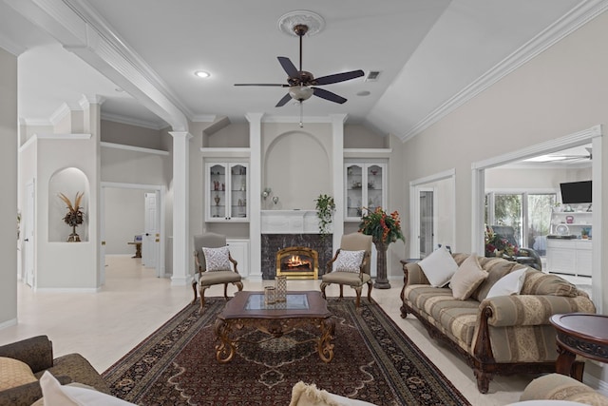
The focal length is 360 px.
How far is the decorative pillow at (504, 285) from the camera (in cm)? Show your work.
Edge pixels: (485, 298), (528, 268)
Real size ≈ 45.3 cm
Size in the image = sqrt((528 - 485)^2 + (298 - 268)^2) = 52 px
Distance = focal length * real size / size in the image = 360 * 45.3 / 52 = 313.6 cm
